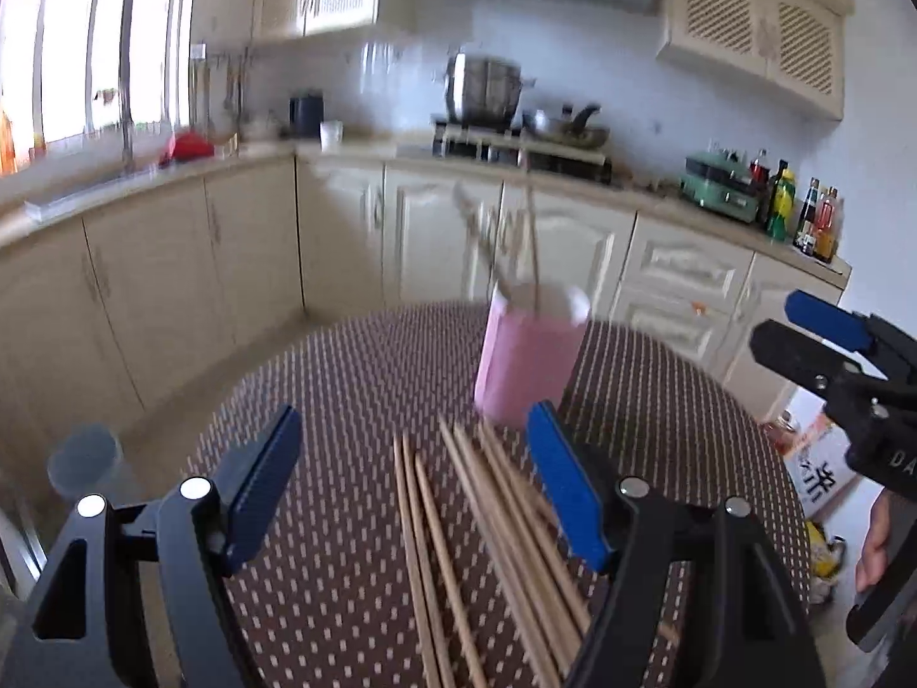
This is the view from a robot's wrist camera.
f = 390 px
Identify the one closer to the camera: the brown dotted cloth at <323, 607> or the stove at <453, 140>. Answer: the brown dotted cloth
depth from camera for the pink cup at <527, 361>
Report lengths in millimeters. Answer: 320 millimeters
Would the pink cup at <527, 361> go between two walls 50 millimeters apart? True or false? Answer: false
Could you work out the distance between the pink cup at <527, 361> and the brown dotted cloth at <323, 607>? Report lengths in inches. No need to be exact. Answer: 10 inches
